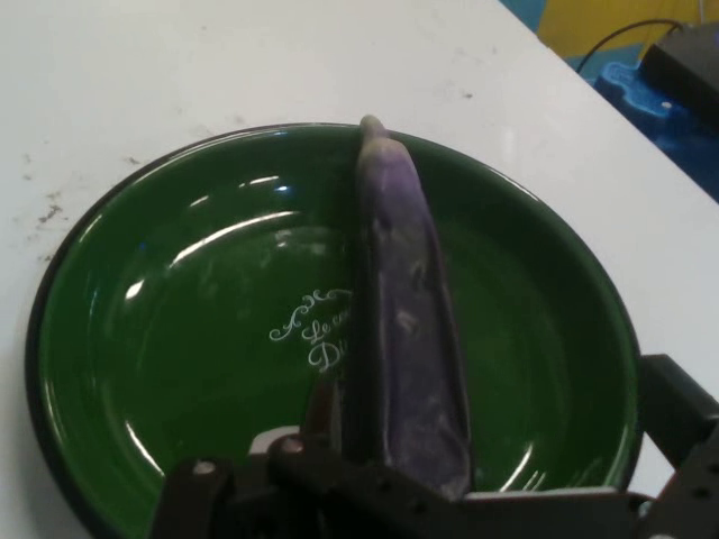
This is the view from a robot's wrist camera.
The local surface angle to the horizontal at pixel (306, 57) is 0 deg.
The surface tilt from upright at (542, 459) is 53 deg.
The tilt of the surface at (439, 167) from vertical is 46 deg.
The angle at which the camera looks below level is 48 deg.
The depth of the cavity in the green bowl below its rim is 2.9 cm.
